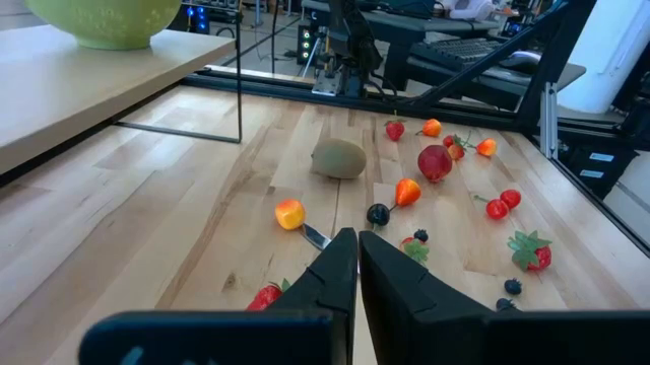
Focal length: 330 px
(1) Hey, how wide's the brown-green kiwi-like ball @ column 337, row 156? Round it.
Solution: 5 cm
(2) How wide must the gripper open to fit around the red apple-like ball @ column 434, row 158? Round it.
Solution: 4 cm
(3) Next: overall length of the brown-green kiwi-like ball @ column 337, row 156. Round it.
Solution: 7 cm
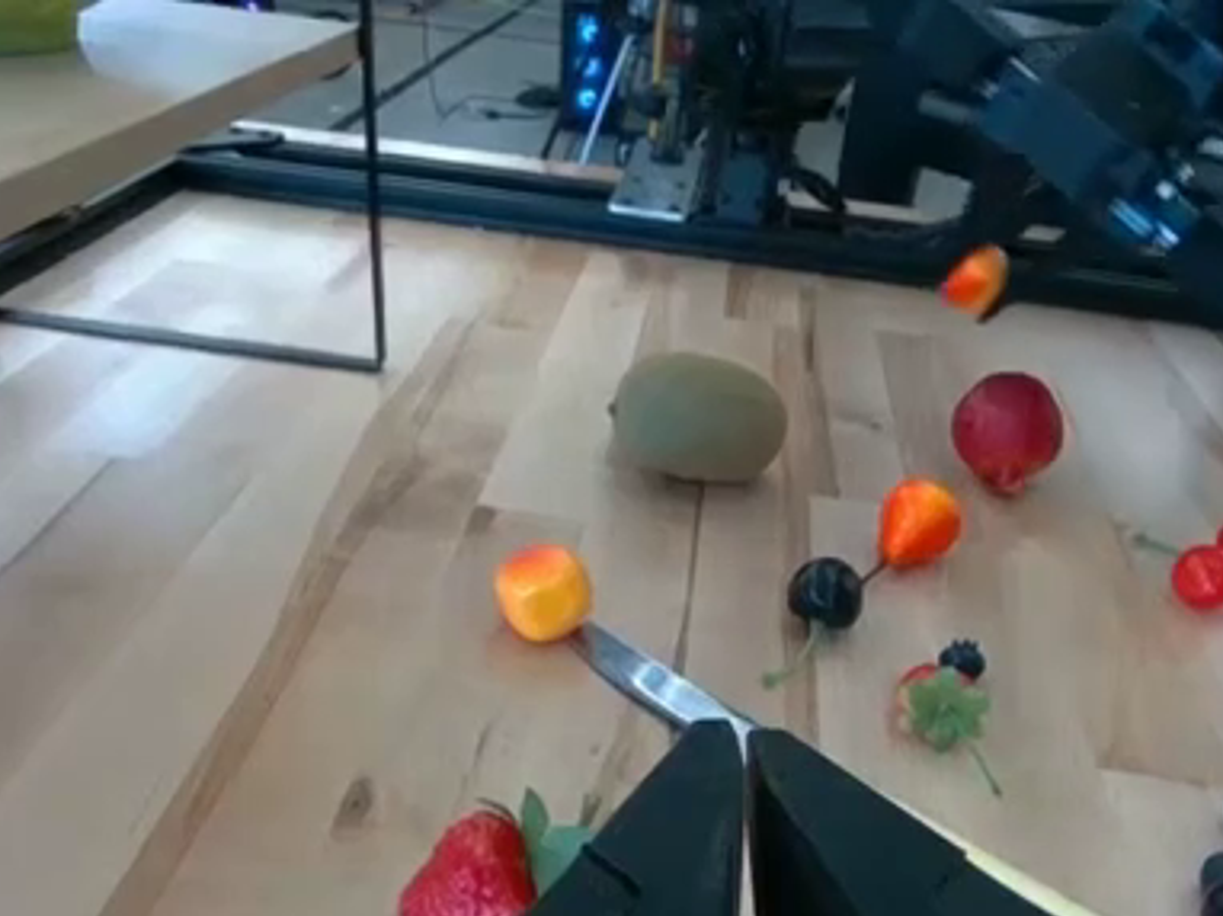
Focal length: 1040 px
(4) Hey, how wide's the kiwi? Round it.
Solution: 5 cm
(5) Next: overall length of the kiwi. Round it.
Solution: 7 cm
